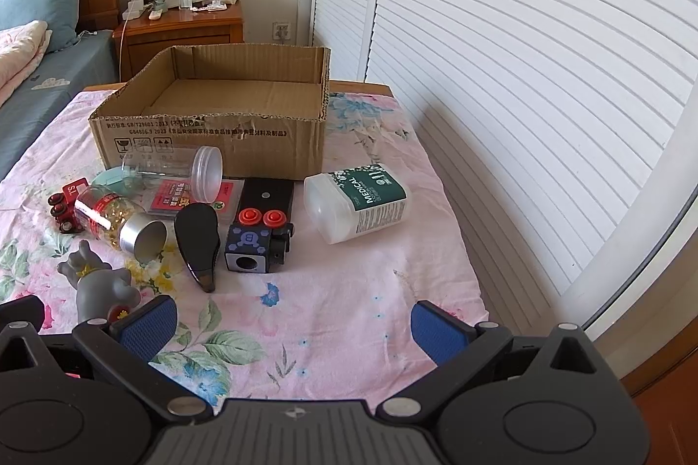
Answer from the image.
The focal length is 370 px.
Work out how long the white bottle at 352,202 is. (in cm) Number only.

9.3

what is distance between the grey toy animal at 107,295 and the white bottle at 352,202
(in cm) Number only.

20.7

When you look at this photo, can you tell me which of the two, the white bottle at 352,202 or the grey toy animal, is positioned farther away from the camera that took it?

white bottle

